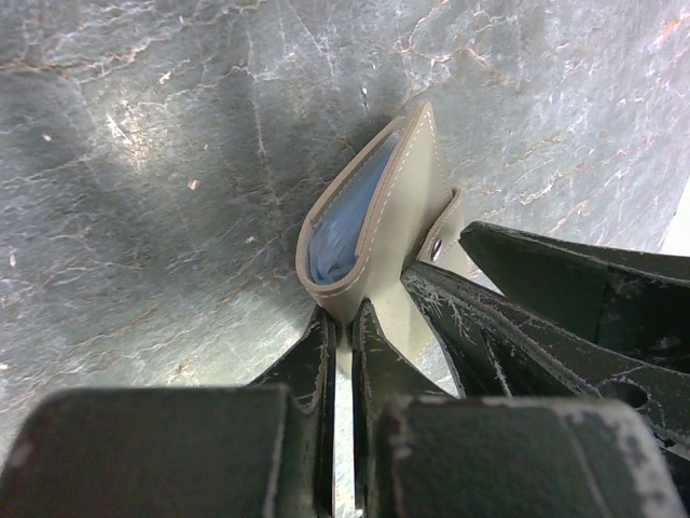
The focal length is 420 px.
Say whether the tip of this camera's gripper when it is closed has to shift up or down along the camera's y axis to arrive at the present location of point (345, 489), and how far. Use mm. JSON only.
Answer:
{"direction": "down", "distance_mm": 33}

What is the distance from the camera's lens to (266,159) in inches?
5.03

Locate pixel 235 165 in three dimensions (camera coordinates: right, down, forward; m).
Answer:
(-0.033, -0.027, 0.122)

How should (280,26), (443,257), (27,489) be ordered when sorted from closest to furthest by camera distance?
1. (27,489)
2. (280,26)
3. (443,257)

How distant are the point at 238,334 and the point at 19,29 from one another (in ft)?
0.321

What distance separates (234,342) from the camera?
14.4 cm

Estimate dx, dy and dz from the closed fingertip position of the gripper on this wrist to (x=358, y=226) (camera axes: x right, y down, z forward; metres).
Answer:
(0.004, -0.030, -0.025)

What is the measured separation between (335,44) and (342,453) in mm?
114

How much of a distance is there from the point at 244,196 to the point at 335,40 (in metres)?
0.055

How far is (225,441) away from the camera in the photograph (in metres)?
0.031

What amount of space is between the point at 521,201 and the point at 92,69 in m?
0.216

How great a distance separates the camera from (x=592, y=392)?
9.7 cm

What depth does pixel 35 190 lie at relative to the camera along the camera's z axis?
0.093m

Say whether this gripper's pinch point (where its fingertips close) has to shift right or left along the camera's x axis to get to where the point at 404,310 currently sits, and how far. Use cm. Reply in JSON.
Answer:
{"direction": "right", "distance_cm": 2.2}

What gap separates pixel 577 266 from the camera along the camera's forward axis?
0.138 metres

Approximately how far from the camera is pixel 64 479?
0.095 ft

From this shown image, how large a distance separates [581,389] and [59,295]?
0.129m

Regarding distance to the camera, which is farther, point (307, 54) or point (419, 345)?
point (419, 345)

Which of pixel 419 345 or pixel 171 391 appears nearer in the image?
pixel 171 391

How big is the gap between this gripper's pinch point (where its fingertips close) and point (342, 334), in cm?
3.6

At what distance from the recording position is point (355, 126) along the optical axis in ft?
0.475

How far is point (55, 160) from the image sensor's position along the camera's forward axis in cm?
9.3

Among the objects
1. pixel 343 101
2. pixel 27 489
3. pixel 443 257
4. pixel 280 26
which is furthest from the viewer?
pixel 443 257

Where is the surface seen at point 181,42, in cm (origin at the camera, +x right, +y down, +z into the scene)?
(-4.1, -5.3, 10.1)

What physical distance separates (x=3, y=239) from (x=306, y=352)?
0.235 ft

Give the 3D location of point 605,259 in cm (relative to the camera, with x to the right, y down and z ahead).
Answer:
(8.0, 0.0, 13.2)

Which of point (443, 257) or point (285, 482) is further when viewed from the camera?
point (443, 257)
